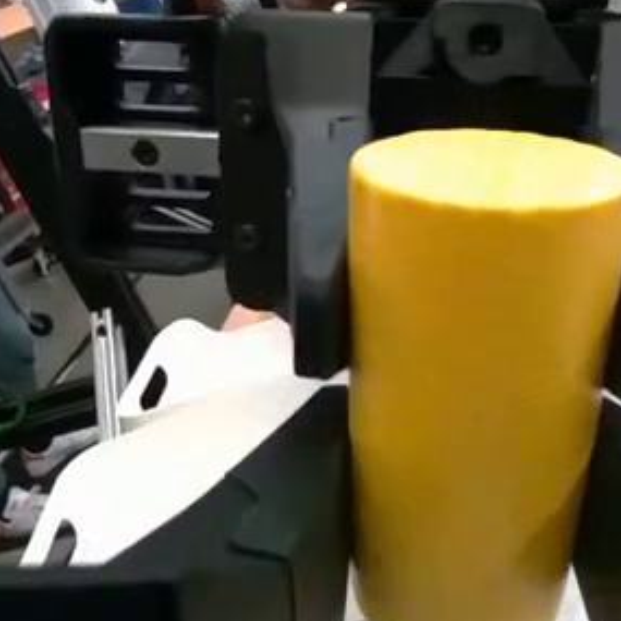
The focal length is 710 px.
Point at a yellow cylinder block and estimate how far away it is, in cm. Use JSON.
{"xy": [489, 375], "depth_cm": 7.4}
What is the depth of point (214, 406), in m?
0.447
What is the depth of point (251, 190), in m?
0.136
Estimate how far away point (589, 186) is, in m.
0.074
